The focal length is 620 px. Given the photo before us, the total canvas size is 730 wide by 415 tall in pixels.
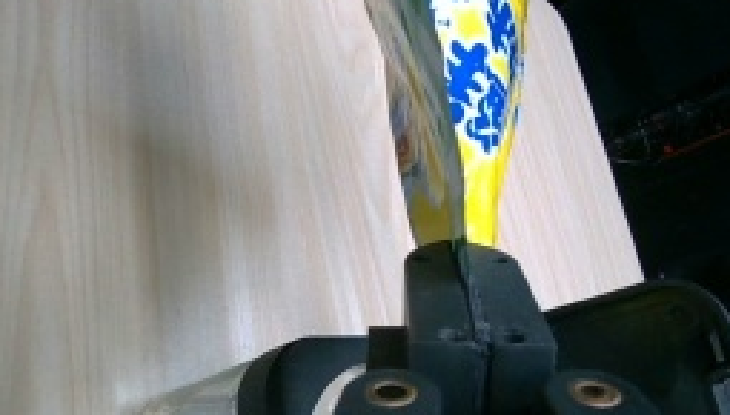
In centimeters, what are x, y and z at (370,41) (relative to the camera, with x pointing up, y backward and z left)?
(10.3, -39.6, -0.4)

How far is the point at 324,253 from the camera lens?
29.7 cm

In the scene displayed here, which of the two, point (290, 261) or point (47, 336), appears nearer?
point (47, 336)

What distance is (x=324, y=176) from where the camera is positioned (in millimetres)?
318

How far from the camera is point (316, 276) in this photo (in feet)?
0.942

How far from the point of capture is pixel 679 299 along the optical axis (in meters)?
0.169

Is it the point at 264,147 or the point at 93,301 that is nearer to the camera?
the point at 93,301

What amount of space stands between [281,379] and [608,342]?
0.318 feet

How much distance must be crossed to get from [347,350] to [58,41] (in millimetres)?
167

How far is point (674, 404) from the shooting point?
16.4cm

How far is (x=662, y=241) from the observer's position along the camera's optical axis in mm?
1827

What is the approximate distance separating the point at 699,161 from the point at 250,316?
199.1 centimetres

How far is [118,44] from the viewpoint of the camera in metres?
0.263

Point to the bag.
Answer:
(459, 84)

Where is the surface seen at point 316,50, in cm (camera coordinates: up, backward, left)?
(8.7, -35.4, 2.6)

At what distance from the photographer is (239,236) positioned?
267mm

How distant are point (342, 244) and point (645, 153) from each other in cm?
194.6

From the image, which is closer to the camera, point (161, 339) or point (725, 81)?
point (161, 339)
